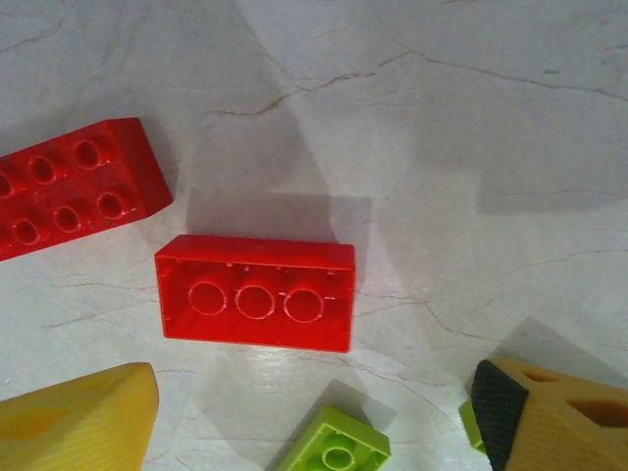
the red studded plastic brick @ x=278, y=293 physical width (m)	0.04
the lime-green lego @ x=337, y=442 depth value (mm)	156
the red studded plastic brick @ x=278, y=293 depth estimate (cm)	13
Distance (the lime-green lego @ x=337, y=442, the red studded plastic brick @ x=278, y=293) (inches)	3
